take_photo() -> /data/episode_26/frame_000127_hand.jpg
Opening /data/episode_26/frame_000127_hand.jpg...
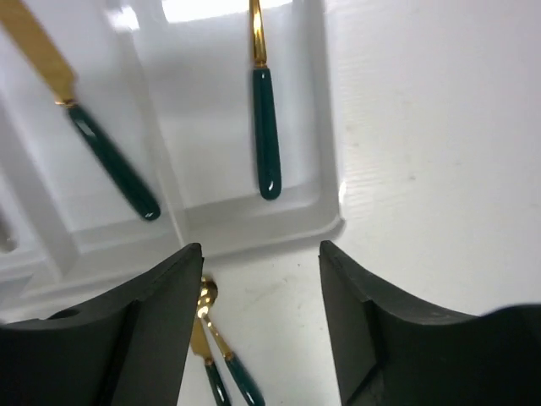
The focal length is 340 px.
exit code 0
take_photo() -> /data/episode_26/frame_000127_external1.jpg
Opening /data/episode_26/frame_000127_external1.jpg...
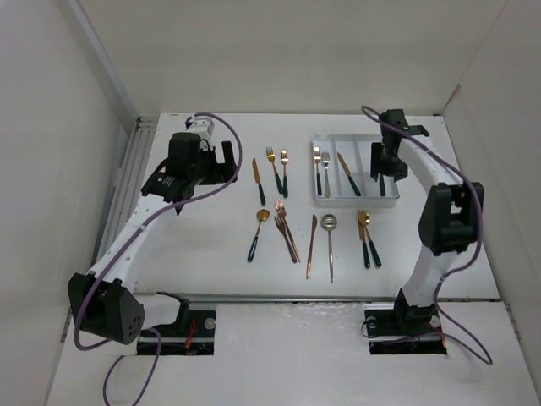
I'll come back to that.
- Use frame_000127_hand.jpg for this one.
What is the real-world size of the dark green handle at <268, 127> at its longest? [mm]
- 81 millimetres
